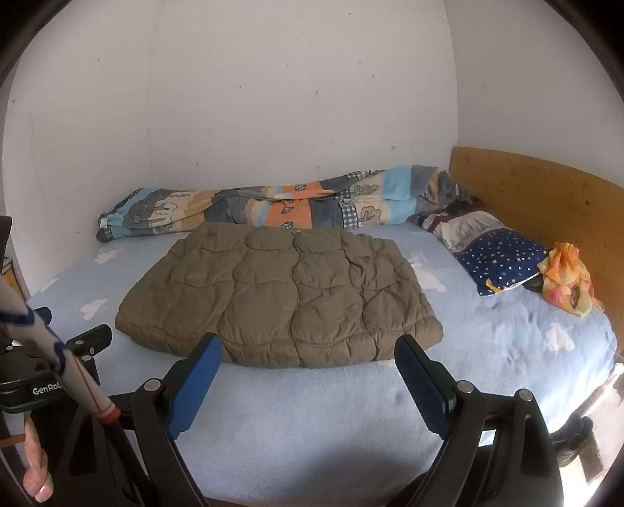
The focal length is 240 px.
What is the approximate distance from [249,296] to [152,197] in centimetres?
102.9

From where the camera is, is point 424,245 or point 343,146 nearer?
point 424,245

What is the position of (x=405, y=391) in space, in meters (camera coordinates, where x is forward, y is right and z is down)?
(0.282, 0.133, 0.167)

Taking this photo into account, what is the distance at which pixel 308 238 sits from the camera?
0.46 m

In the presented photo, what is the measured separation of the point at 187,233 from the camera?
2.911 feet

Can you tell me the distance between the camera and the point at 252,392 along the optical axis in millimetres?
287

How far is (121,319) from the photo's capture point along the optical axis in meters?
0.31

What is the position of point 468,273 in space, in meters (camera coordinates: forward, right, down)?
(0.589, 0.464, 0.012)

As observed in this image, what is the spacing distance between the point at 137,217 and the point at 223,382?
933 millimetres

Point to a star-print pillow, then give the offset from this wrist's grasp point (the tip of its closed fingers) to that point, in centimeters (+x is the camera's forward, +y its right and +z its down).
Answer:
(498, 261), offset (39.5, 53.6, -5.9)

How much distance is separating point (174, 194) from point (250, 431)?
46.20 inches

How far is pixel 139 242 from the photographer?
0.81 metres

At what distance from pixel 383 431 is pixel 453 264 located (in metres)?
0.58

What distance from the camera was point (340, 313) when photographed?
316 mm

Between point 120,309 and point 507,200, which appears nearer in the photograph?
point 120,309

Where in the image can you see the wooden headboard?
(545,203)

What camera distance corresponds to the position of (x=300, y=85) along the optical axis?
3.369 ft

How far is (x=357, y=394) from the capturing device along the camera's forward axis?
11.15 inches

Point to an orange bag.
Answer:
(564, 281)

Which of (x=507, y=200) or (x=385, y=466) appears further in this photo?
(x=507, y=200)
